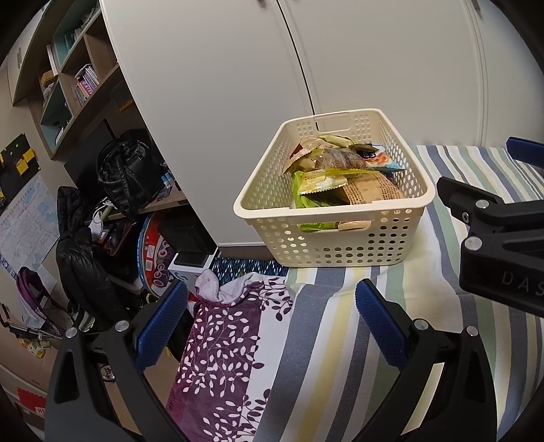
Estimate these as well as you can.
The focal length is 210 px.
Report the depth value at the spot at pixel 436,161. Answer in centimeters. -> 32.2
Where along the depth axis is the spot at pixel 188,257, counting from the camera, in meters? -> 0.865
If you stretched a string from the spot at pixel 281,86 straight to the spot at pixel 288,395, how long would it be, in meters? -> 0.490
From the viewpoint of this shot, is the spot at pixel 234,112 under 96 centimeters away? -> Yep.
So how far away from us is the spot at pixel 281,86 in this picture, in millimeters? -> 373
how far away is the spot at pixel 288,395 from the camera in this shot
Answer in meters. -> 0.123
